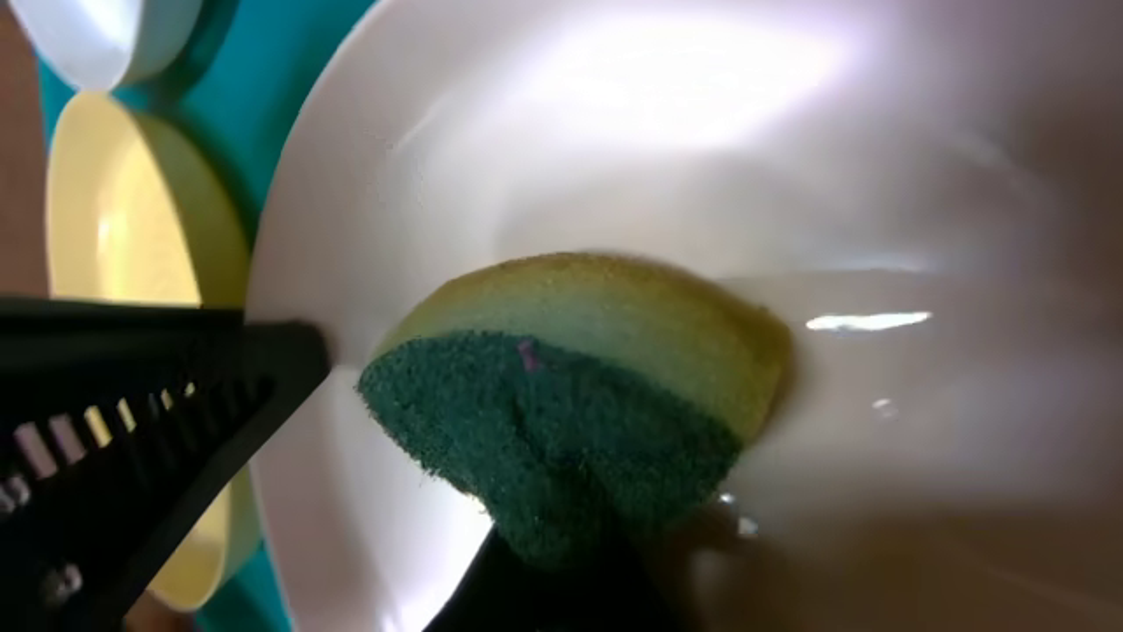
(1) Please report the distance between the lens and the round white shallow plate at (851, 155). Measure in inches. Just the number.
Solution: 2.8
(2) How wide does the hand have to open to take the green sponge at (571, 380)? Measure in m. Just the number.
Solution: 0.047
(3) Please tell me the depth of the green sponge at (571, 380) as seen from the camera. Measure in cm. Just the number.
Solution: 7.1
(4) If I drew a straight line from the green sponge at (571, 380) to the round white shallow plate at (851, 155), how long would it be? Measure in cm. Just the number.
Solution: 4.5
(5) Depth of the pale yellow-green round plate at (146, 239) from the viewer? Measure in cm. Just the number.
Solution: 23.1
